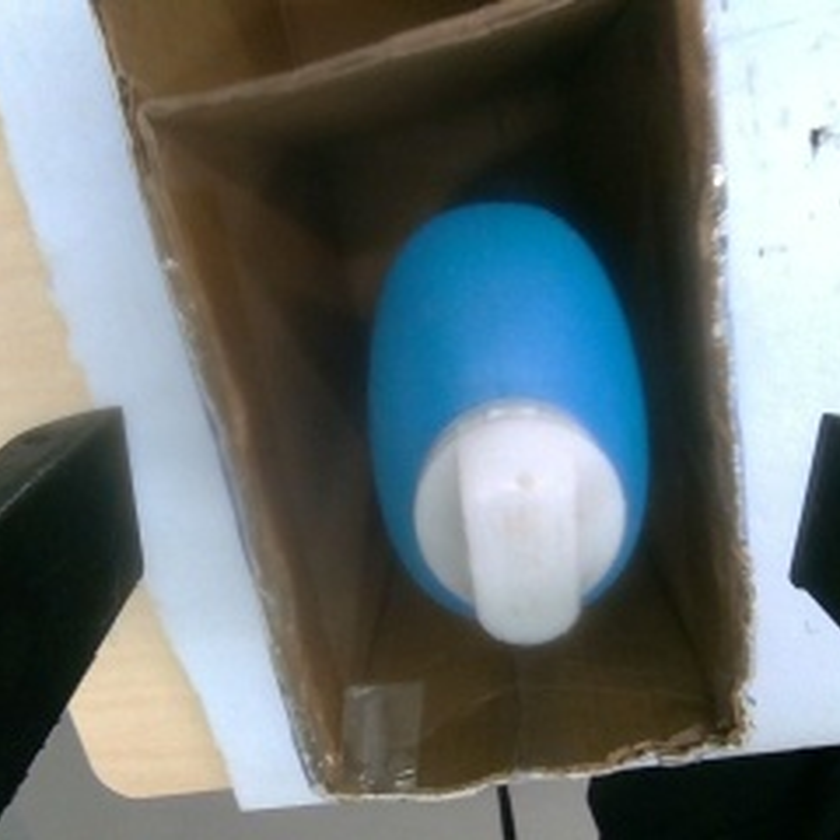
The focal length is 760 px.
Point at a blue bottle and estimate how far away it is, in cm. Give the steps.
Pixel: (505, 376)
Edge pixels: (371, 431), (647, 414)
Size in the image = sqrt((647 - 371)^2 + (431 - 414)^2) = 277 px
True size ≈ 5.1 cm
Depth = focal length * true size / size in the image = 760 * 5.1 / 277 = 14.0 cm
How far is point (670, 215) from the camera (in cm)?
14.6
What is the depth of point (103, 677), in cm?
38.6
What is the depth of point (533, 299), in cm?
13.6
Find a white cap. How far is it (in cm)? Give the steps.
Pixel: (519, 498)
Edge pixels: (445, 435), (589, 588)
Size in the image = sqrt((589 - 445)^2 + (588 - 435)^2) = 210 px
True size ≈ 3.2 cm
Depth = focal length * true size / size in the image = 760 * 3.2 / 210 = 11.6 cm
